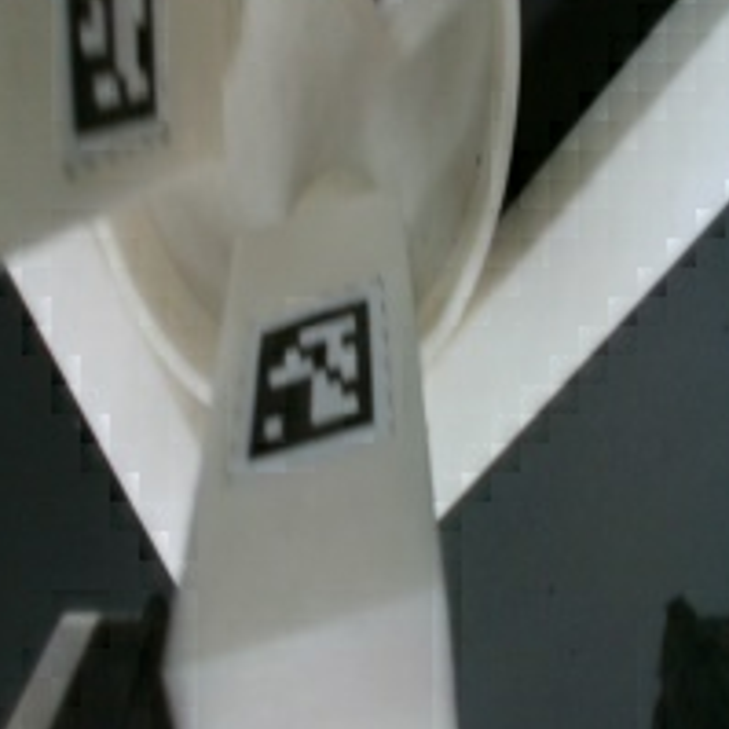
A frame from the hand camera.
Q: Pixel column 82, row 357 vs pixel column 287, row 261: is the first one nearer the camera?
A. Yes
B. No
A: B
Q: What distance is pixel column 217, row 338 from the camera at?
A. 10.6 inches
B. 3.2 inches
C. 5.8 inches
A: C
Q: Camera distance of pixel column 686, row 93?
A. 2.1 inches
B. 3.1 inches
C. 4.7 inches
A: C
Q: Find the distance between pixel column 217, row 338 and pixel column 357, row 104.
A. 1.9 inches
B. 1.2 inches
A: A
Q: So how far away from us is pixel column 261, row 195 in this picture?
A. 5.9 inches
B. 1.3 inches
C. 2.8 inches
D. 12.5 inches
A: A
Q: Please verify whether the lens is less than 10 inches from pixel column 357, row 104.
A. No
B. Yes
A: B
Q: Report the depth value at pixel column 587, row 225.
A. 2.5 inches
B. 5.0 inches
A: B
